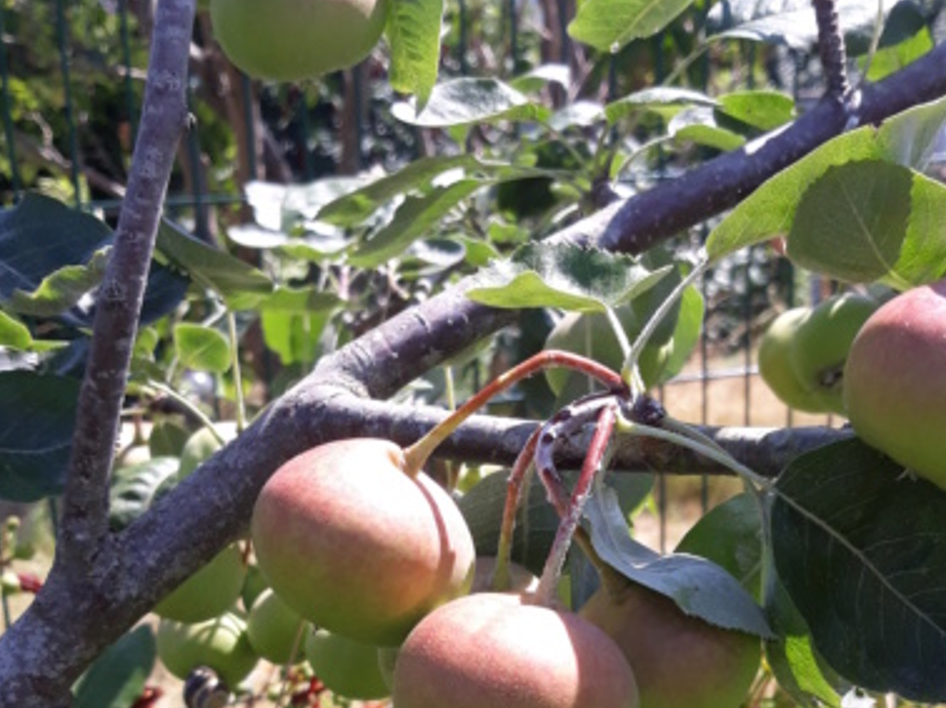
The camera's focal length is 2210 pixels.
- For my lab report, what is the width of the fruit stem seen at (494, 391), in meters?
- 0.003 meters
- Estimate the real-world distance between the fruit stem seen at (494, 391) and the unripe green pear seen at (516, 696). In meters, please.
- 0.071 meters
